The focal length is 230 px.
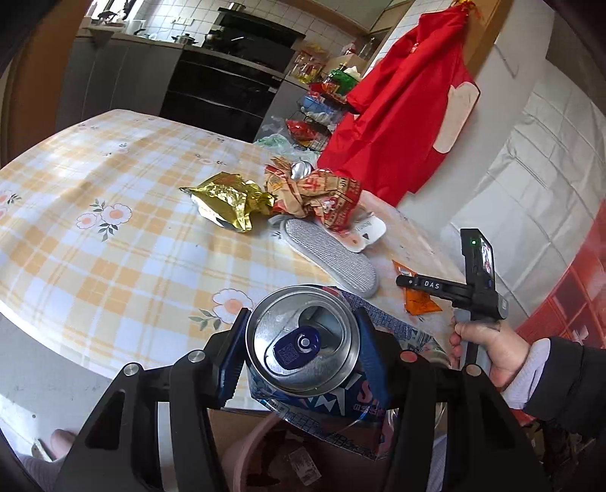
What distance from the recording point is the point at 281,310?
11.4cm

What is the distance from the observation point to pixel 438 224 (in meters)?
0.861

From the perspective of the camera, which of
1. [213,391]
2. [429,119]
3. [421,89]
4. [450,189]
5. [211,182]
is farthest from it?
[450,189]

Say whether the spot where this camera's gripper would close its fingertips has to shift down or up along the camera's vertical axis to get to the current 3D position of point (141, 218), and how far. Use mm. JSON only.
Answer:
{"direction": "up", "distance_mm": 72}

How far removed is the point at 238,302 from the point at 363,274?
18.0 centimetres

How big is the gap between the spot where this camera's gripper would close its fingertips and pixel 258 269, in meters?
0.131

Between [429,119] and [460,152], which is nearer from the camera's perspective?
[429,119]

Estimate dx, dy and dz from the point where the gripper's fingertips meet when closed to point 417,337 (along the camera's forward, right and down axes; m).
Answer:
(0.000, 0.075, 0.021)

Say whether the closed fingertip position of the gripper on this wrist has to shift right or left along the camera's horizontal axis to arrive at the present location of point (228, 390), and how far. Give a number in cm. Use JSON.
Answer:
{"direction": "left", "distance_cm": 2.7}

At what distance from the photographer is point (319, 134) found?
135.8 centimetres

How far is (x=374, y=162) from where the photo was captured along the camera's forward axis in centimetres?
65.1

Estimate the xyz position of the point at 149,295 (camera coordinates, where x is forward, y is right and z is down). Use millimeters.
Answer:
(164, -128, 37)

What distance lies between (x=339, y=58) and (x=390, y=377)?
88.29 inches

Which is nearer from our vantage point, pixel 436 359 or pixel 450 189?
pixel 436 359

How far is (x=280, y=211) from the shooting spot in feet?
1.109

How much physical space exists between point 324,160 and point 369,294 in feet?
2.539

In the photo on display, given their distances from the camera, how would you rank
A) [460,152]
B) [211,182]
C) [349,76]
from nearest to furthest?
[211,182]
[460,152]
[349,76]

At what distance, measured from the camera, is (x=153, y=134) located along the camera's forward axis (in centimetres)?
37.9

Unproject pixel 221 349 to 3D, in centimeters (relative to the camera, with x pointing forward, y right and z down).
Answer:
(8.3, -3.2, 3.9)

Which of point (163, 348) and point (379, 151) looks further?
point (379, 151)

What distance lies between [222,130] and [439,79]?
1741mm

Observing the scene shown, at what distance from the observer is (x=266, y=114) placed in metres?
1.670

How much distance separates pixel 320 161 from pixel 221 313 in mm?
922

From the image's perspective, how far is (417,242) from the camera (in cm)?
63.7

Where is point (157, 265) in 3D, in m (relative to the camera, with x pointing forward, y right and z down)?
(0.188, -0.134, 0.013)

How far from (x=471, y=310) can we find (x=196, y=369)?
28.9cm

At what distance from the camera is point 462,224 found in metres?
0.818
